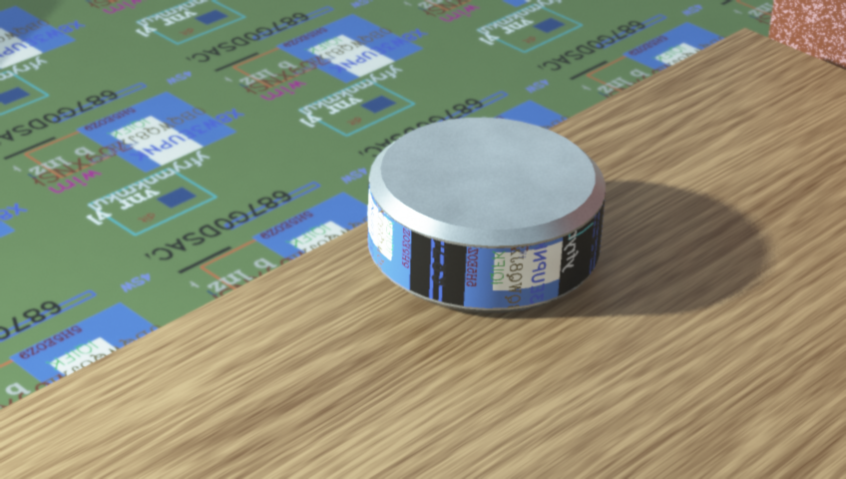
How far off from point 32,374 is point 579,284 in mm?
1198

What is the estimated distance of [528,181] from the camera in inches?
26.14

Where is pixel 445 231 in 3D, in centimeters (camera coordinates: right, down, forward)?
(0.8, -0.3, 63.9)

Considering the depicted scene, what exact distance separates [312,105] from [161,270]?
1.252ft

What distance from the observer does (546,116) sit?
7.294 ft

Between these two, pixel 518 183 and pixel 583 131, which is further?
pixel 583 131

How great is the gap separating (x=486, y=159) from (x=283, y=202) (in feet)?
4.535

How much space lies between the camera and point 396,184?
2.164ft

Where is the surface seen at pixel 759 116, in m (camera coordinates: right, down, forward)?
(0.141, -0.051, 0.780)

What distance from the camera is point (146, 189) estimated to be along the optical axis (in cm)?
206.0

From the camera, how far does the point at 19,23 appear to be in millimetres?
2381

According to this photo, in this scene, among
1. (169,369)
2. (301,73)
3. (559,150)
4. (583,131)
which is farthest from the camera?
(301,73)

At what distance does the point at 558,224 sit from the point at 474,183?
37mm

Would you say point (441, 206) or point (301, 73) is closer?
point (441, 206)

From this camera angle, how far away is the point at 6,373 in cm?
177.8

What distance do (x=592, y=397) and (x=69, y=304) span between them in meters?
1.322

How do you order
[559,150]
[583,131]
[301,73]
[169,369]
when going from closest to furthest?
1. [169,369]
2. [559,150]
3. [583,131]
4. [301,73]

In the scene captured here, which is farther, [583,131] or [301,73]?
[301,73]

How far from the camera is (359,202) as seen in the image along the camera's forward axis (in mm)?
2052

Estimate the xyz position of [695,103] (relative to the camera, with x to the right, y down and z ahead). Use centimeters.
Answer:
(11.5, -5.7, 78.7)

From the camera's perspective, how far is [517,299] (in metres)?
0.650

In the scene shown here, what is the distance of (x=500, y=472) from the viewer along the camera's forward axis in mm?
585

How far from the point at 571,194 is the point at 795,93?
0.597 feet
